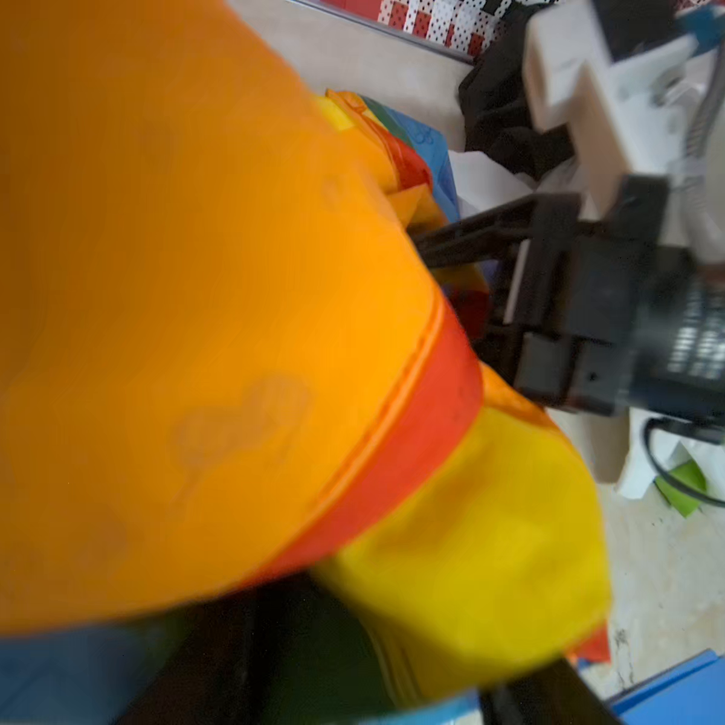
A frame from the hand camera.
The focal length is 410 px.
How much reach is still needed along the approach axis to get level with the black garment located at (493, 101)? Use a full sentence.
=> Ignoring sideways offset, the black garment located at (493, 101) is ahead of the fingertips along the tool axis by 38.2 cm.
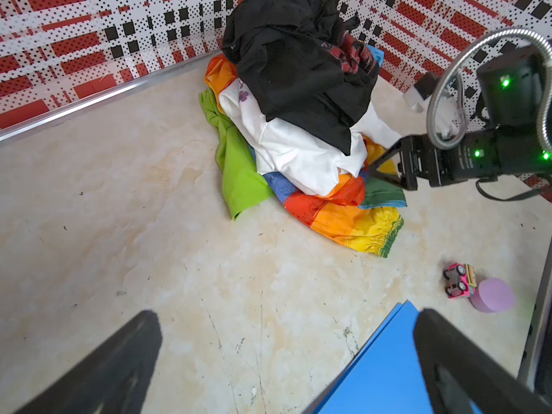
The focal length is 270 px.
How much reach is still needed along the approach axis to get level with the cloth located at (245, 186)? Use a full sentence.
=> Ignoring sideways offset, the cloth located at (245, 186) is ahead of the fingertips along the tool axis by 28.4 cm.
